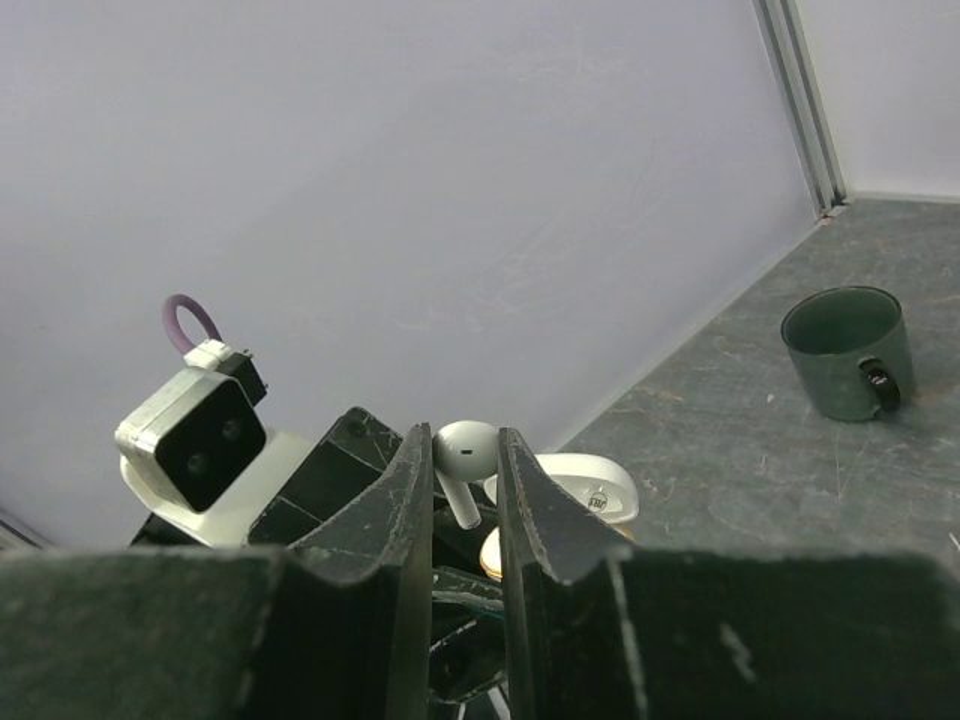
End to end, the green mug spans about 0.119 metres.
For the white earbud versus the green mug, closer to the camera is the white earbud.
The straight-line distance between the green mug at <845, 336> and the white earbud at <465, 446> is 0.509 metres.
